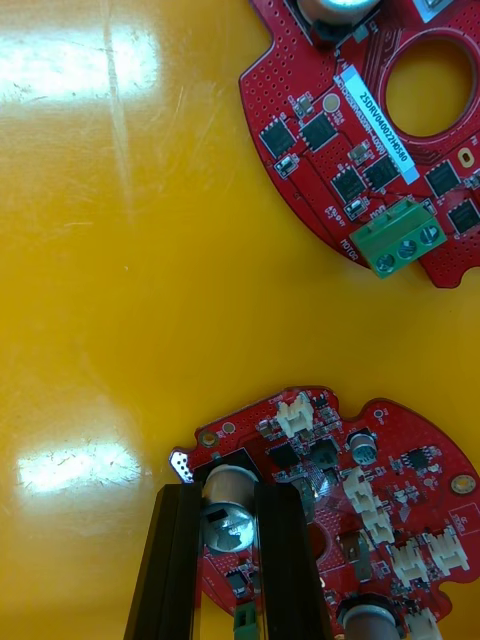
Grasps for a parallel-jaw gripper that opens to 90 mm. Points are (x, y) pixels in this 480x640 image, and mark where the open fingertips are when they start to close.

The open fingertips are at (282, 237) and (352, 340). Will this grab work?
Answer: No

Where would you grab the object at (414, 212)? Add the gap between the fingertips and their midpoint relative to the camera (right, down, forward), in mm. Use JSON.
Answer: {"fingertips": [[349, 182], [425, 287]], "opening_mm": 31, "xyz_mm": [36, -17, 89]}

